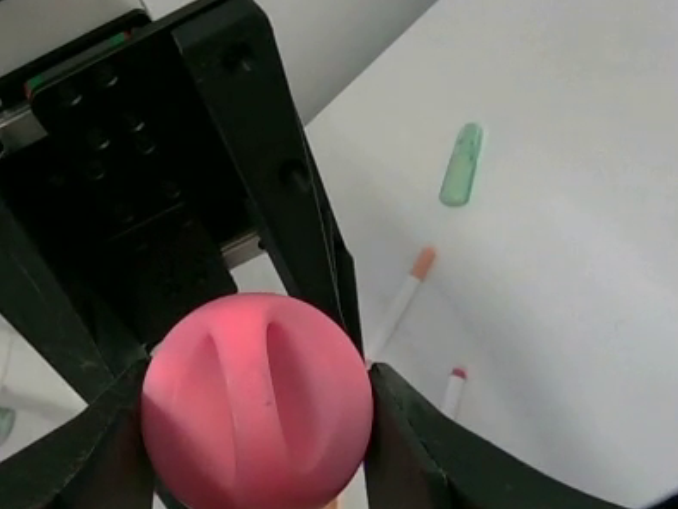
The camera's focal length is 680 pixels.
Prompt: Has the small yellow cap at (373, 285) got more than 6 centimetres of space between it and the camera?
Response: I can't spot any small yellow cap.

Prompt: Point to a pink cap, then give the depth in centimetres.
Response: (257, 410), 11.3 centimetres

